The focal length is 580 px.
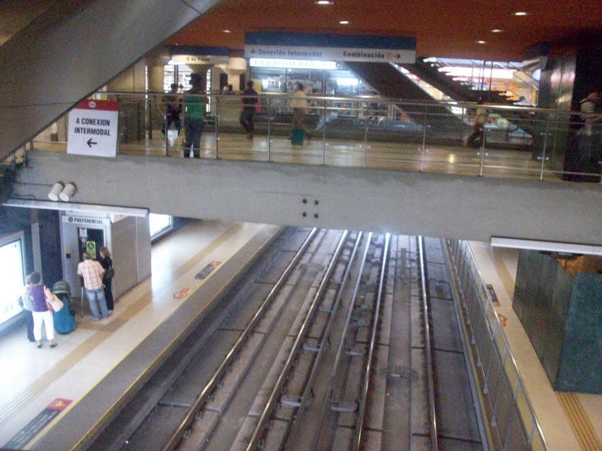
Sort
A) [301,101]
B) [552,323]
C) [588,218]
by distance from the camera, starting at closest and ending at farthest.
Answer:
[588,218] → [552,323] → [301,101]

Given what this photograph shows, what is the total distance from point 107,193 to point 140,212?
59 centimetres

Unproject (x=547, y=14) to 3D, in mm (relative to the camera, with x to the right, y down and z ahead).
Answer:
(3163, -2703, 7496)

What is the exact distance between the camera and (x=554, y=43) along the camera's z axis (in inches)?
400

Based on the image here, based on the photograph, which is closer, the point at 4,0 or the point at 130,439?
the point at 4,0

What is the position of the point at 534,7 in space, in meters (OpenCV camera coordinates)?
(2.81, -2.64, 7.05)

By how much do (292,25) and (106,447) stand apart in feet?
23.3

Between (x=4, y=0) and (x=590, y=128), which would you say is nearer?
(x=4, y=0)

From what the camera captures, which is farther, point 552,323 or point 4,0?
point 552,323

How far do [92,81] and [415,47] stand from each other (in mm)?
6050

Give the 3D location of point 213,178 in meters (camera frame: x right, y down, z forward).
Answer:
(-1.21, -0.66, 8.12)

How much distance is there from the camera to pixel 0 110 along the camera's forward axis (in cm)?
523

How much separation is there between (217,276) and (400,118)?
5404mm

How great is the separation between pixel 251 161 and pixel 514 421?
453 centimetres

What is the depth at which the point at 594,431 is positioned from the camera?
23.8ft

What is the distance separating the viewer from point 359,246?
1838cm

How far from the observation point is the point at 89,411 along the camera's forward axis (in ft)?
24.0

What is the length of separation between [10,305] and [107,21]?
6084 mm

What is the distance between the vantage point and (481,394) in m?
8.60

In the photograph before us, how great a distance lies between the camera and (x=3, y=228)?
31.0 feet

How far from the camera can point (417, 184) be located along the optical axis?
7.56 meters

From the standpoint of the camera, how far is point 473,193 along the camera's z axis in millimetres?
7441

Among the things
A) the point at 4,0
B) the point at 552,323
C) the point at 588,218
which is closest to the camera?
the point at 4,0
